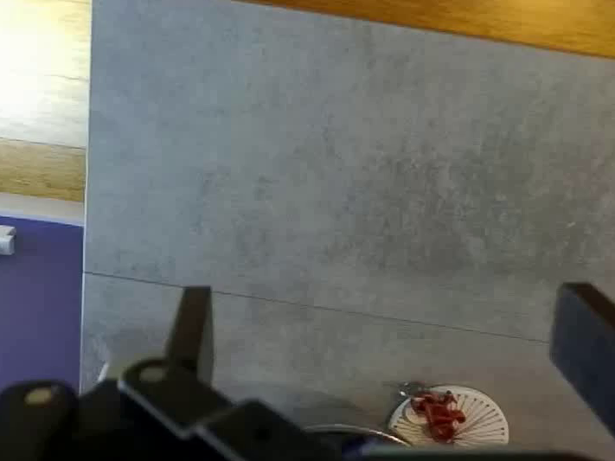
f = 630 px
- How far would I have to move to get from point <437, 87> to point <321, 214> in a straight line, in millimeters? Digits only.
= 122
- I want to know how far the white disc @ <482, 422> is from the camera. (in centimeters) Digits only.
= 54.7
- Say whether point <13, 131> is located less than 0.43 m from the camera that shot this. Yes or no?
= no
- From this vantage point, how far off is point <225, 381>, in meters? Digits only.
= 0.540
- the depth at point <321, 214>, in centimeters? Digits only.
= 48.4
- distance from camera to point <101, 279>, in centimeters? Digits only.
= 50.5
